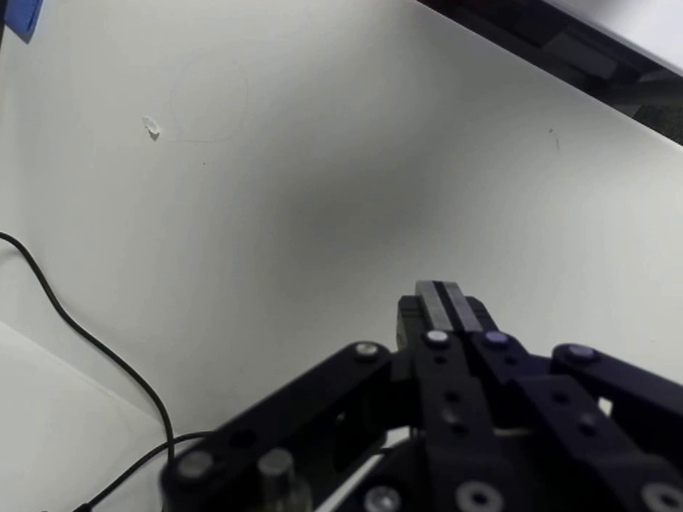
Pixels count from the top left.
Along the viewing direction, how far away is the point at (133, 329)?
0.608 meters or so.

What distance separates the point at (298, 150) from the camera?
That's 0.497 meters.

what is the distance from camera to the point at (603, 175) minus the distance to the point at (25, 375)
Close to -0.174 meters.

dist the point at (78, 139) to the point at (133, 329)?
I get 0.232 meters.

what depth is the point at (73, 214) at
Maybe 0.582 meters.

